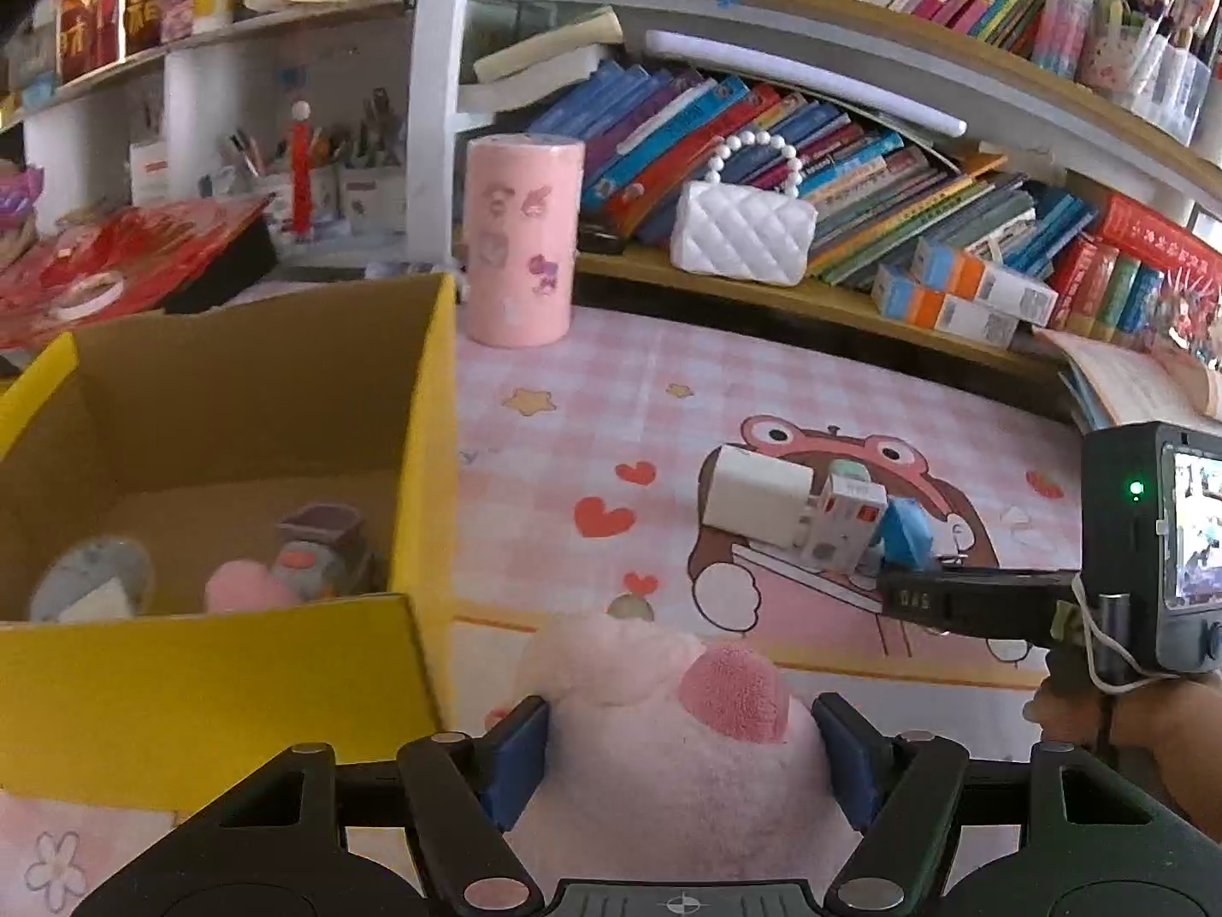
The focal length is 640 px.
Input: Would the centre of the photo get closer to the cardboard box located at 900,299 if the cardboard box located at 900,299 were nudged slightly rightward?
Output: No
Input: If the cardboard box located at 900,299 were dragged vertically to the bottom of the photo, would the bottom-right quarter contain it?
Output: Yes
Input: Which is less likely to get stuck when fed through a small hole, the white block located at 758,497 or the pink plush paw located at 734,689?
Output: The pink plush paw
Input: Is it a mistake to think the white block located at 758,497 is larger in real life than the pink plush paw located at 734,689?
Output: No
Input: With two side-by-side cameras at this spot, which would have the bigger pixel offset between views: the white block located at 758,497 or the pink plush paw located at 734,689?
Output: The pink plush paw
